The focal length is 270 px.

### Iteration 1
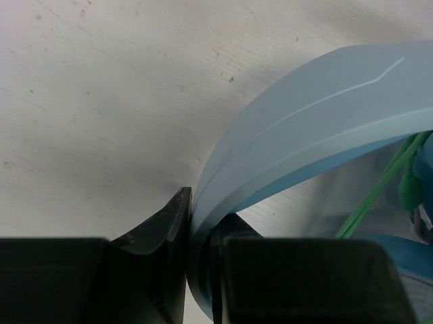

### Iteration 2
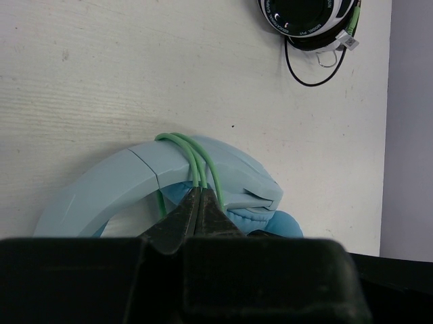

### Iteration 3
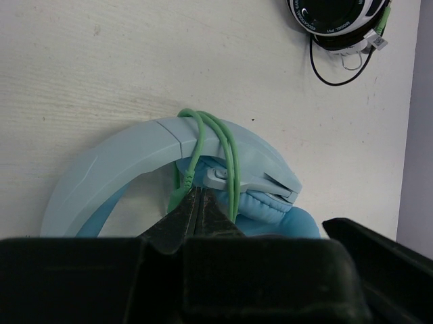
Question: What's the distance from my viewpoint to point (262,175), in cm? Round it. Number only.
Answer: 18

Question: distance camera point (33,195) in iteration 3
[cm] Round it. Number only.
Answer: 17

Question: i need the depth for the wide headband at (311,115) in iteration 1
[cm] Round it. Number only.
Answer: 8

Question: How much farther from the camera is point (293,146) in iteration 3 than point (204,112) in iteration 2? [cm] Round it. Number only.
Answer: 7

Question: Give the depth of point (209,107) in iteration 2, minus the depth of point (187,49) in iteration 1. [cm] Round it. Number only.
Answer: 11

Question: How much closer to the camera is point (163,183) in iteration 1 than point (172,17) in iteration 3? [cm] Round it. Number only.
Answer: 4

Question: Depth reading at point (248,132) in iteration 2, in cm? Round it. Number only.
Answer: 30

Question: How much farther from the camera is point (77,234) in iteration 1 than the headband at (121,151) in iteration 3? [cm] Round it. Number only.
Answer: 5

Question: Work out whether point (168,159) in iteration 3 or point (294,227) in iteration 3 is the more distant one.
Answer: point (294,227) in iteration 3

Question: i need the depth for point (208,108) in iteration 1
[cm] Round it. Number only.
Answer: 17

